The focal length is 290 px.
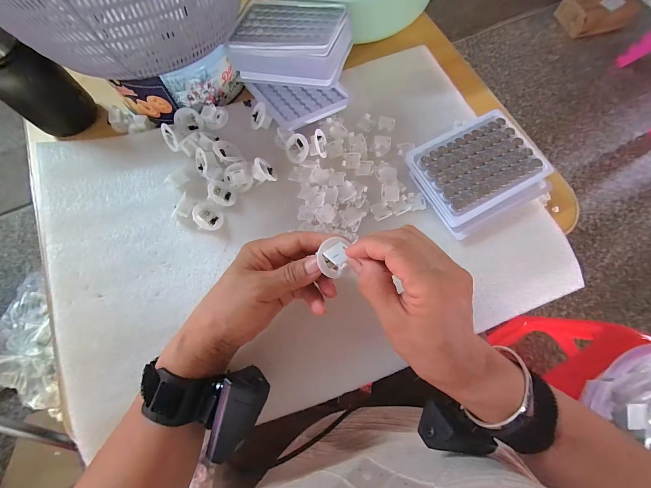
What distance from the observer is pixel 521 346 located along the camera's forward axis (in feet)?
3.027

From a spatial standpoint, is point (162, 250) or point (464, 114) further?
point (464, 114)

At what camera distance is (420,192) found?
328mm

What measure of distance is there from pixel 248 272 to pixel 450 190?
22.6 cm

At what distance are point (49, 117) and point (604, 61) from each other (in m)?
2.039

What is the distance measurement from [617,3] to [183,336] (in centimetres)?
224.7

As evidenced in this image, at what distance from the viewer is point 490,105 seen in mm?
383

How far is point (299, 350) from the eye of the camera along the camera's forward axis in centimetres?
29.0

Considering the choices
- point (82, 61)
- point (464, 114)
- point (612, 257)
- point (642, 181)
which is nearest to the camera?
point (82, 61)

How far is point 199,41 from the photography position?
284 mm

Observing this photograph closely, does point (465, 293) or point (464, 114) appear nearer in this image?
point (465, 293)

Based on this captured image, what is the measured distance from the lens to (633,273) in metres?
1.032

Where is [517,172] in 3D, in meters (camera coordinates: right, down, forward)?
(0.209, -0.078, 0.312)

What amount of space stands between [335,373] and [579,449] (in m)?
0.195

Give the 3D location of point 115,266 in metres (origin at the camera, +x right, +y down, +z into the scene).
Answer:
(-0.221, 0.023, 0.301)

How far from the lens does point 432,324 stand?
18.0cm

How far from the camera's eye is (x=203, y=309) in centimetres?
22.9

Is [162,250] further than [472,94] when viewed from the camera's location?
No

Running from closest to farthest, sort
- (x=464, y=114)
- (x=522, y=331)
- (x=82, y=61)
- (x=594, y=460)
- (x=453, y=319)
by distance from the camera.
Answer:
(x=453, y=319) < (x=594, y=460) < (x=82, y=61) < (x=464, y=114) < (x=522, y=331)

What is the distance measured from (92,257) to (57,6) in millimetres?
213

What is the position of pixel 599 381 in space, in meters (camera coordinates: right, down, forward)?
(0.418, 0.210, 0.437)

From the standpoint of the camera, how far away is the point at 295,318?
29.3 cm

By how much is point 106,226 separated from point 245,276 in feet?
0.662
